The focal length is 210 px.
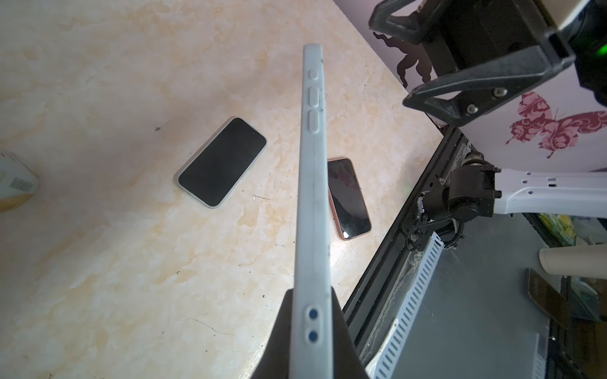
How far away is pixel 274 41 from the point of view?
0.479m

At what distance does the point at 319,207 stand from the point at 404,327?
1.462 feet

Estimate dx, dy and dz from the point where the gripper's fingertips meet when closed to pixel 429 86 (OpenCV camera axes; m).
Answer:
(0.082, -0.110, 0.047)

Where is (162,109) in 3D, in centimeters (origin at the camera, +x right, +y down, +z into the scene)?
(-23.4, -10.9, 34.5)

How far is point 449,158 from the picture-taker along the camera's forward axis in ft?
1.932

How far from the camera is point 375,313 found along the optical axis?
0.383 meters

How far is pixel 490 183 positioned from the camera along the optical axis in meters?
0.378

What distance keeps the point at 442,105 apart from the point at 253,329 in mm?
346

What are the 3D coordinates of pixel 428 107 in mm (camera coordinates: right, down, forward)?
(95, -53, 164)

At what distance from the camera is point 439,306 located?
44.1 cm

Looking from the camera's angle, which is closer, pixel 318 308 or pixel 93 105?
pixel 318 308

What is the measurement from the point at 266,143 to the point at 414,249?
1.207 feet

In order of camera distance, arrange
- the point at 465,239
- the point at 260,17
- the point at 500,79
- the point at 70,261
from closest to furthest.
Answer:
the point at 500,79
the point at 70,261
the point at 260,17
the point at 465,239

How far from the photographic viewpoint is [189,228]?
313 mm

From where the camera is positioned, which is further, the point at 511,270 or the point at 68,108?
the point at 511,270

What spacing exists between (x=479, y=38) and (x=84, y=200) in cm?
45.9

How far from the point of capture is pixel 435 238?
49.1 centimetres

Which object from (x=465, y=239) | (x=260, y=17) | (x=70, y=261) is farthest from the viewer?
(x=465, y=239)

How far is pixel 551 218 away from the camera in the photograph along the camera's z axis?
0.679 meters

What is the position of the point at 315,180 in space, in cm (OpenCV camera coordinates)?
(0.4, 0.0, 7.7)

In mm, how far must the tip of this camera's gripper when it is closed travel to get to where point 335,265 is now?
307

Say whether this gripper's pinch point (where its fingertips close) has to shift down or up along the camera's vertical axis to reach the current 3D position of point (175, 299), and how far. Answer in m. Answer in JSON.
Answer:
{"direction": "down", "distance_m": 0.097}

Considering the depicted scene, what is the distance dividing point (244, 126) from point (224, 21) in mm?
234

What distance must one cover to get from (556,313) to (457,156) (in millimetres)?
470

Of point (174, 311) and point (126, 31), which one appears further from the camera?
point (126, 31)

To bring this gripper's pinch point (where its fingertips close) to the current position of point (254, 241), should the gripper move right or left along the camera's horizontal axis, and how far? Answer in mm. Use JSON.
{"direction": "left", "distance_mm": 83}

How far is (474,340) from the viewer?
1.481ft
